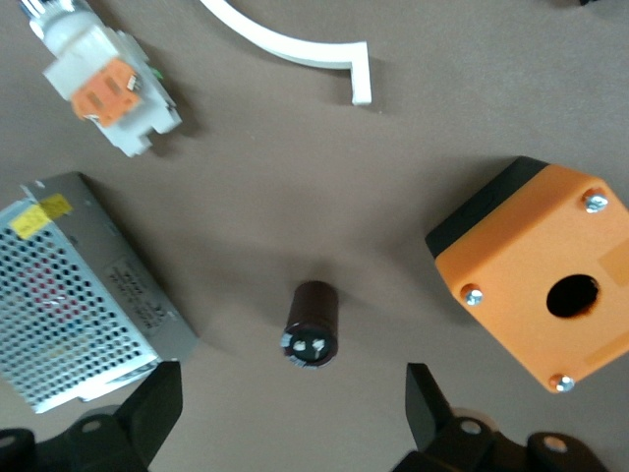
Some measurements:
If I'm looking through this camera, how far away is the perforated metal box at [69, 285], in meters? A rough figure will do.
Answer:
0.20 meters.
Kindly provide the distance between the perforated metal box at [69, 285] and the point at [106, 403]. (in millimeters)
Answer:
130 millimeters.
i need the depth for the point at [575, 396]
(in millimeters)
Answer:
249 millimeters.
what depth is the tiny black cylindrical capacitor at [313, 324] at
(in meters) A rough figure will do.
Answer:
0.19 meters.
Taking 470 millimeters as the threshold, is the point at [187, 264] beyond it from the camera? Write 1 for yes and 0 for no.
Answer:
0
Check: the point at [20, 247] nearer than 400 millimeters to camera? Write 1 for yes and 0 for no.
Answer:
1
